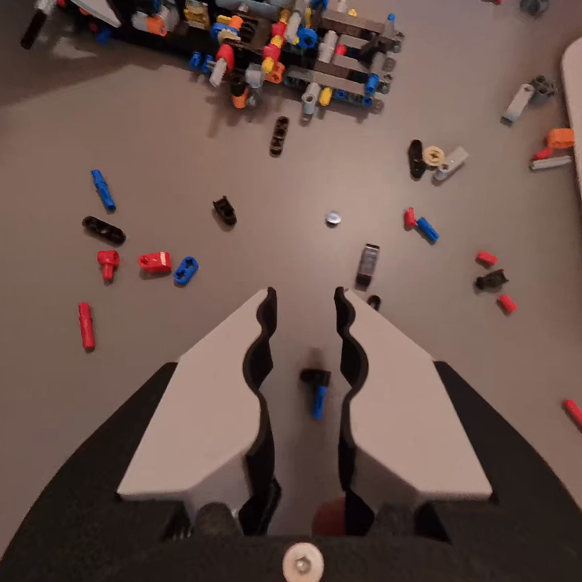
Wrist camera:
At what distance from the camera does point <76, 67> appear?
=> 23.2 centimetres
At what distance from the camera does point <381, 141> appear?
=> 21.8 centimetres
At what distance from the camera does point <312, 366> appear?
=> 17.8 centimetres
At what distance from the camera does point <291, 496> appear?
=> 15.9 centimetres
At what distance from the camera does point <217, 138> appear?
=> 21.8 centimetres
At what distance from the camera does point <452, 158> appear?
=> 20.5 centimetres
